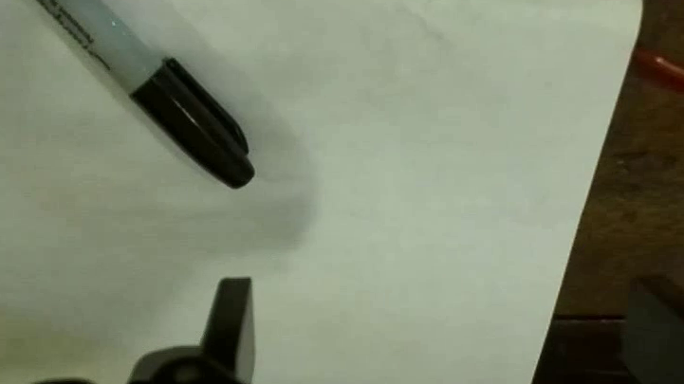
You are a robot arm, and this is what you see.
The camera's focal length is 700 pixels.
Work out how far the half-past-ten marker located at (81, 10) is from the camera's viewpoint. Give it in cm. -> 22
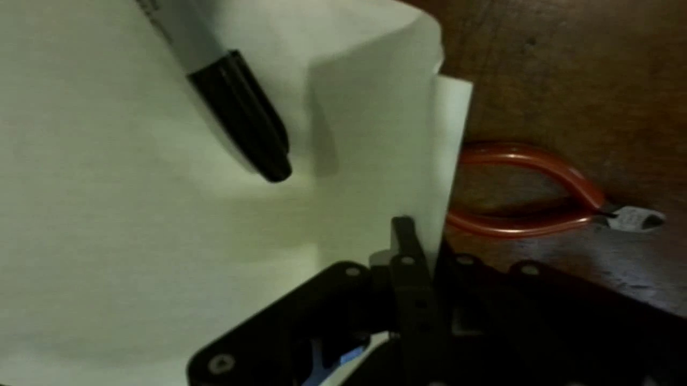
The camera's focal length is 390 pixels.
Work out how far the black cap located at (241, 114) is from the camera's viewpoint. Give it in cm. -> 13
